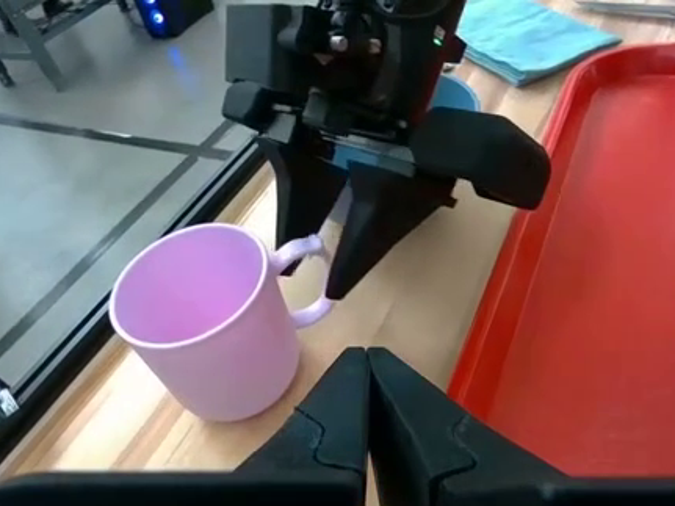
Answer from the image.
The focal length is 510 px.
**To approach the pink mug from its side facing toward the gripper, should you come in from the left or right, in the camera's view?
[a] right [b] left**
a

**If I widen the canvas only on the side where the pink mug lies relative to the gripper, do I extend the right or left edge?
[a] right [b] left**
b

